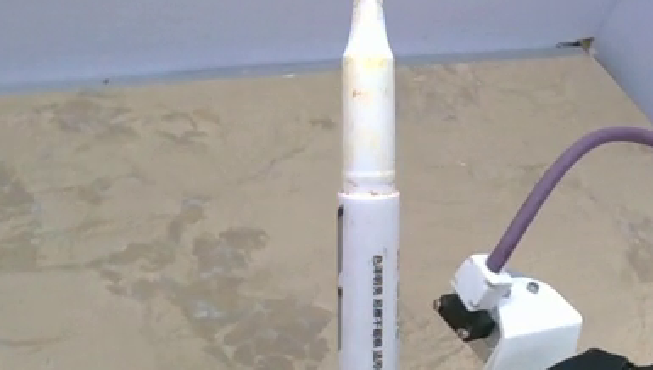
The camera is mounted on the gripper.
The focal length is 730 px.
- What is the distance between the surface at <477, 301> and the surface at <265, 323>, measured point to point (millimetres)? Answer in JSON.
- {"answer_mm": 237}
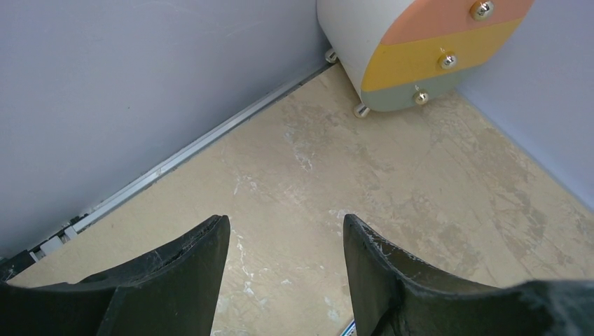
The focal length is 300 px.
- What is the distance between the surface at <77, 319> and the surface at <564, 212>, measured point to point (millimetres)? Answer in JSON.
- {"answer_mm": 663}
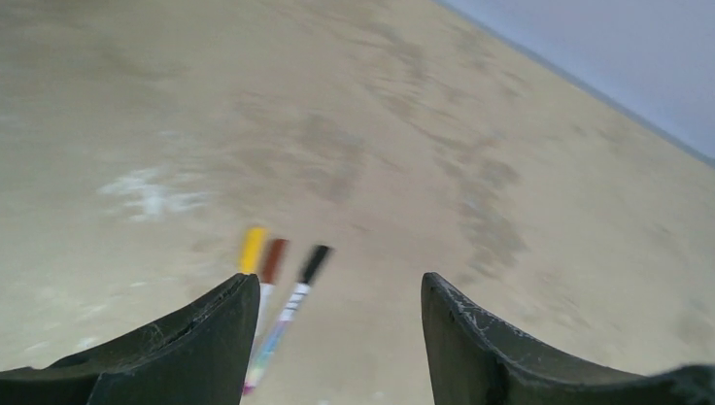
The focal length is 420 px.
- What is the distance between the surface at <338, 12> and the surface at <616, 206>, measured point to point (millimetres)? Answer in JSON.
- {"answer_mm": 471}
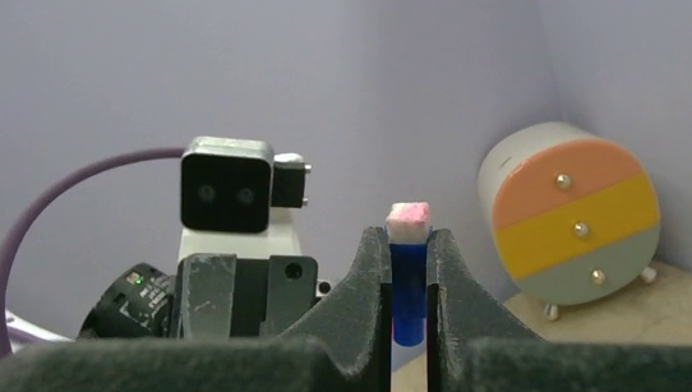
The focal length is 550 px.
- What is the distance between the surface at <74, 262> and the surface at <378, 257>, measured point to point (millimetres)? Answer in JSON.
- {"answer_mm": 715}
